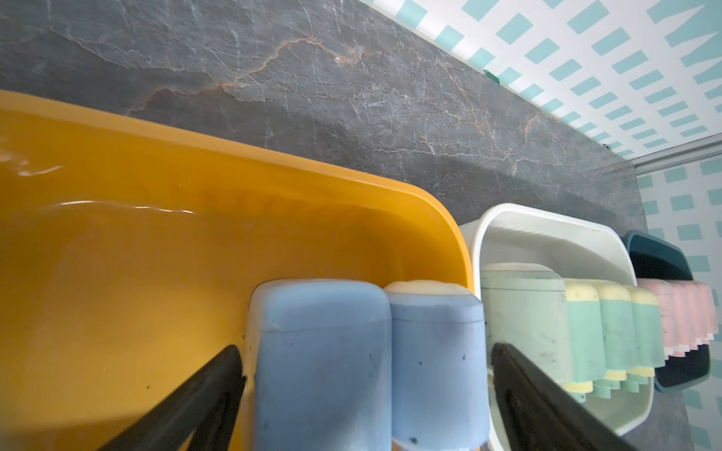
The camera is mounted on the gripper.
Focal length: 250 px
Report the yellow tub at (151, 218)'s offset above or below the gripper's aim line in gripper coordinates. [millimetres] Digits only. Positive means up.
27
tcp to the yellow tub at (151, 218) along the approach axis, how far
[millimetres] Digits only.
59
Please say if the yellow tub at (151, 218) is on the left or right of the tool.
left
